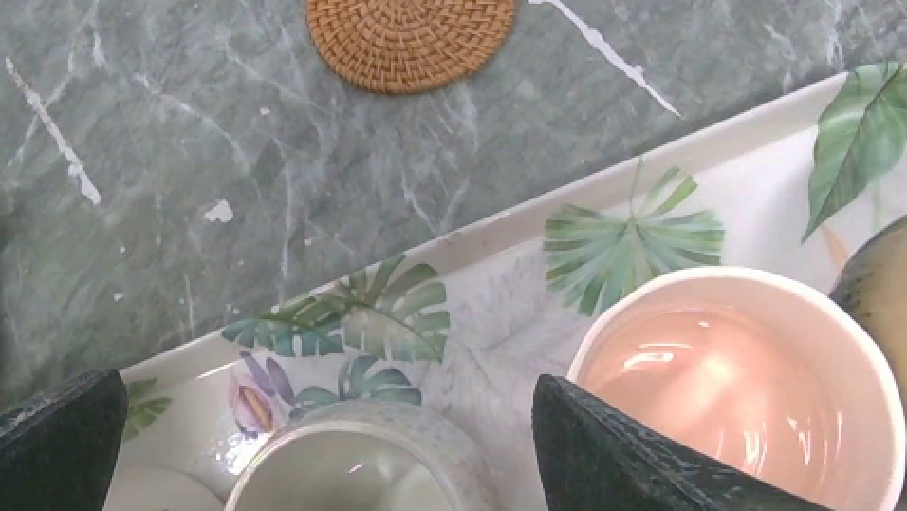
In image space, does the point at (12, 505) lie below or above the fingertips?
Below.
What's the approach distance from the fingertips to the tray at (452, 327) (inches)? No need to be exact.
4 in.
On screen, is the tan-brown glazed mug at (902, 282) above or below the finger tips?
Above.
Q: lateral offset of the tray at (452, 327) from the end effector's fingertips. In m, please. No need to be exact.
0.04 m to the right.
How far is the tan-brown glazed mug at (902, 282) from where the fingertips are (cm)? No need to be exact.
17 cm.
